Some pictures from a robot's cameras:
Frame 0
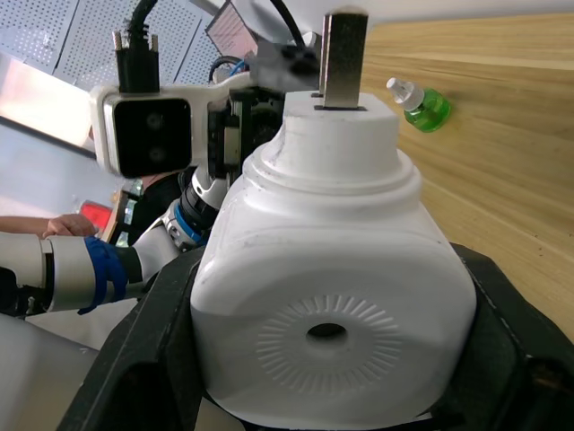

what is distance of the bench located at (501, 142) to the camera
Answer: Looks like 33.1 cm.
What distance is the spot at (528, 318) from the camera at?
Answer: Depth: 6.1 cm.
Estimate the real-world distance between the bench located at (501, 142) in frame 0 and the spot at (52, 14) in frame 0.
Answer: Straight line: 129.2 cm.
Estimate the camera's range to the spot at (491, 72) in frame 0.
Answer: It's about 36.5 cm away.
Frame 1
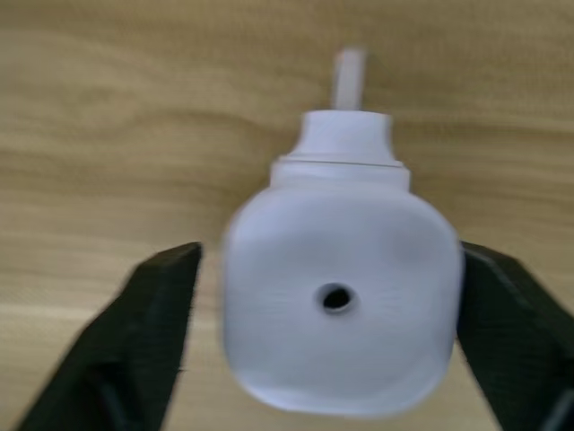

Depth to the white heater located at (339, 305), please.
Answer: The camera is 8.0 cm from the white heater located at (339, 305).
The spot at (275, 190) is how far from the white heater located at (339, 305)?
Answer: Just about 3.0 cm.
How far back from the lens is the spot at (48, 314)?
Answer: Somewhere near 12.9 cm.
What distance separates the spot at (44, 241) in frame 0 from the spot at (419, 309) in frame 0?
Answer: Close to 34.0 cm.
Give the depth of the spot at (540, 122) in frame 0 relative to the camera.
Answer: Approximately 30.7 cm.
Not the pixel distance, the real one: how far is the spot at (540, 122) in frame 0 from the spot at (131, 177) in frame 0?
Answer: approx 33.7 cm
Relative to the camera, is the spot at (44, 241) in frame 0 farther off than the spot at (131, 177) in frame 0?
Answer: yes
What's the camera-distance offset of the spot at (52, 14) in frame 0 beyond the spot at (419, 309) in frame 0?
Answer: Estimated 98.6 cm.
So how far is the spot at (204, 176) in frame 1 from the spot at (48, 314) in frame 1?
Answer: Estimated: 8.2 cm.
